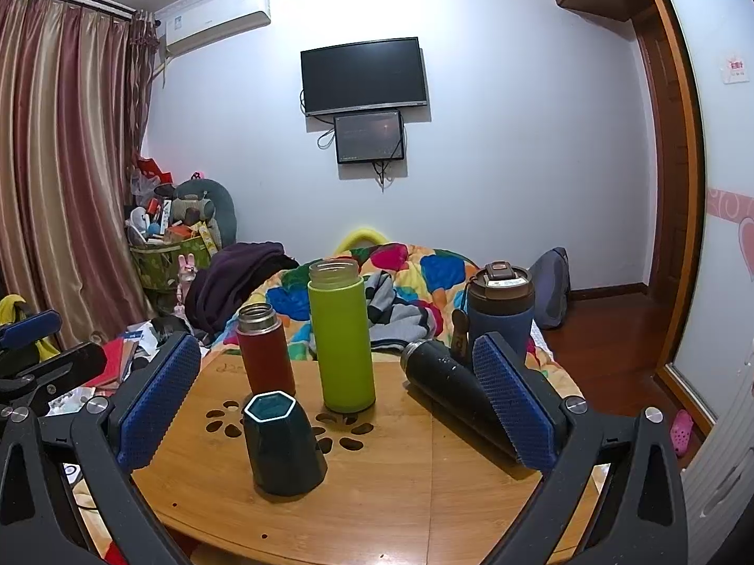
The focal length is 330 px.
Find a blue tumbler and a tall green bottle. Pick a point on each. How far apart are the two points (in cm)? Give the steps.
Blue tumbler: pixel (500, 293), depth ≈ 30.4 cm
Tall green bottle: pixel (337, 286), depth ≈ 33.4 cm
Offset in the image plane ≈ 17.0 cm
Depth offset = 33.4 - 30.4 = 3.0 cm
Distance = √(offset in the image plane² + depth offset²) = √(17.0² + 3.0²) = 17.3 cm
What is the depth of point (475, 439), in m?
0.276
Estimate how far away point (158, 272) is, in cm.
190.3
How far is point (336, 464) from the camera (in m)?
0.275
